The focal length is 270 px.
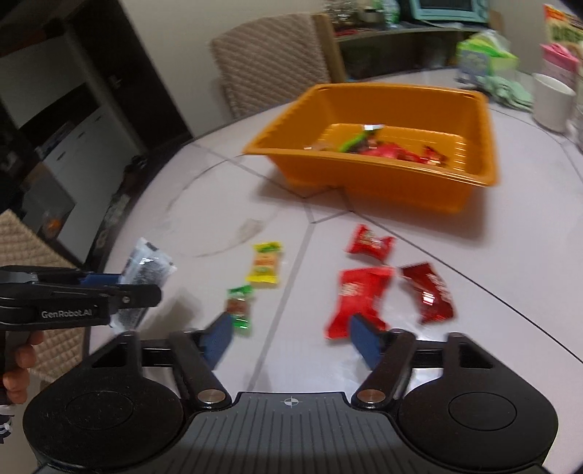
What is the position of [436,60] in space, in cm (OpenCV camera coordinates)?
(67.8, -89.5, 90.0)

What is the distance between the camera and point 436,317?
0.613 feet

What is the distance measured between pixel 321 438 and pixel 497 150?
0.408 m

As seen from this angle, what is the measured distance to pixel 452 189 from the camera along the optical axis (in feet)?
0.710

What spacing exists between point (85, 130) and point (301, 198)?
2.677 metres

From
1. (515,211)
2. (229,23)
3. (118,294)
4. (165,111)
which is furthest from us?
(165,111)

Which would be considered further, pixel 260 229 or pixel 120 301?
pixel 260 229

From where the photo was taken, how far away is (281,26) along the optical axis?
806 millimetres

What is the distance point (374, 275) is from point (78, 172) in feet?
8.208

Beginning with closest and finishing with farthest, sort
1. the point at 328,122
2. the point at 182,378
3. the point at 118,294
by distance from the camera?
the point at 182,378
the point at 118,294
the point at 328,122

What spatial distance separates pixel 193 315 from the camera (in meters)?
0.268

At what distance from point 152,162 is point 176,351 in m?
2.982

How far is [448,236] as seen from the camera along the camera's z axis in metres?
0.234

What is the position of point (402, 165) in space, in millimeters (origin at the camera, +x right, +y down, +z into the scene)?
(95, -74, 211)

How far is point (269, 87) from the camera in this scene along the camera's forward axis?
987 millimetres

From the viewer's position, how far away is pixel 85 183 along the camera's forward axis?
180.1 cm

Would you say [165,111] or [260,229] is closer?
[260,229]

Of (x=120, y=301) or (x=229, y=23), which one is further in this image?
(x=229, y=23)

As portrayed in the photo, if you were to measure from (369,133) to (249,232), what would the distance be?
0.655ft

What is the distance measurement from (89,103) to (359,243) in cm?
310.5

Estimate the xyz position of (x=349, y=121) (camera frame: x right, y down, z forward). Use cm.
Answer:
(9.4, -21.3, 40.0)

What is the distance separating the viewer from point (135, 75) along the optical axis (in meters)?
2.018

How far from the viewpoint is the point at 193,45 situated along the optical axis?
953 mm
